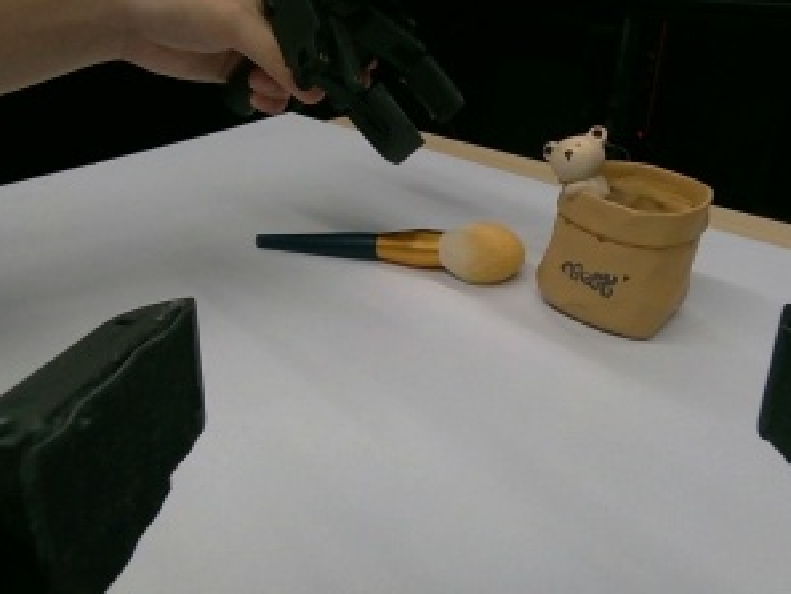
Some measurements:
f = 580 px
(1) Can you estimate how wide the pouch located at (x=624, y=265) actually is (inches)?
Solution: roughly 2.9 inches
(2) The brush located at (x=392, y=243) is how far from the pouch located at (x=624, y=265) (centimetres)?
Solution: roughly 15.2 centimetres
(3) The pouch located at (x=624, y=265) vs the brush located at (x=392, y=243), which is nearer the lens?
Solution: the pouch
